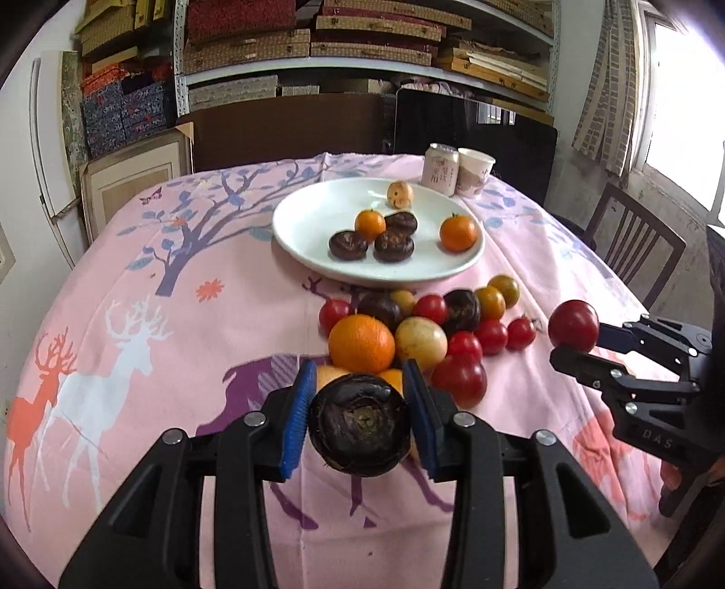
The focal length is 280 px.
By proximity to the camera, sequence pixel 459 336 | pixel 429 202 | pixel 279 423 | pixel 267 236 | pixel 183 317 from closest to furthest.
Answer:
pixel 279 423, pixel 459 336, pixel 183 317, pixel 267 236, pixel 429 202

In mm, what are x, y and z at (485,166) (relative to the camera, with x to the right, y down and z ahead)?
(231, -238, 426)

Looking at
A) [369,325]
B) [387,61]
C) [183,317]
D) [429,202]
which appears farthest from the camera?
[387,61]

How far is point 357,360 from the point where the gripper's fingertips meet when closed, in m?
0.050

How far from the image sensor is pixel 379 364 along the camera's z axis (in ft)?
0.597

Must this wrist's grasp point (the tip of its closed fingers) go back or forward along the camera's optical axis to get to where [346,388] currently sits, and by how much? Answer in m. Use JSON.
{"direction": "back", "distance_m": 0.035}

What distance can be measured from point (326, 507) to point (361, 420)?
10.0 centimetres

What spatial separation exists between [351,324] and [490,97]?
153.5 centimetres

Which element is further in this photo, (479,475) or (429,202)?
(429,202)

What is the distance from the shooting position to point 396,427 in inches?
3.43

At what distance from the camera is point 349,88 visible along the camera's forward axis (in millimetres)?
1005

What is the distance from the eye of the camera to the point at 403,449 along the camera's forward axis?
8.7 centimetres

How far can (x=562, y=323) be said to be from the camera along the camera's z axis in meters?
0.141

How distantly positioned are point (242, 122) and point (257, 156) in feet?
0.555

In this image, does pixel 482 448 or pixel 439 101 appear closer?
pixel 482 448

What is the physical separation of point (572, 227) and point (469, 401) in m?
1.515

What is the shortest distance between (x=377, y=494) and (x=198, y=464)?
0.407 ft

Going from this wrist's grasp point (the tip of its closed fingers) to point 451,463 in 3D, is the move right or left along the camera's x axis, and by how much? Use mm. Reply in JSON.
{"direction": "right", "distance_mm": 25}

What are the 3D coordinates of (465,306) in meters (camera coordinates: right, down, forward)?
(0.089, 0.007, 0.221)

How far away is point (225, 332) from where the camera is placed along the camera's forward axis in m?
0.225

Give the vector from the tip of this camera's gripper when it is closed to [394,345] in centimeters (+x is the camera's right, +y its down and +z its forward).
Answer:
(2.6, -0.1, 6.5)

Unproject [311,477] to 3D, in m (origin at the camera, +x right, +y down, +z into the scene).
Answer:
(-0.030, 0.113, 0.148)

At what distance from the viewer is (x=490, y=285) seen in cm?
26.0

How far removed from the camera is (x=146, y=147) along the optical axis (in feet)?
2.621

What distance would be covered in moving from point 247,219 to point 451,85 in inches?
52.42

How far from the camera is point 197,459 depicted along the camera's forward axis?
0.197ft

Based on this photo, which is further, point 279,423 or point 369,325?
point 369,325
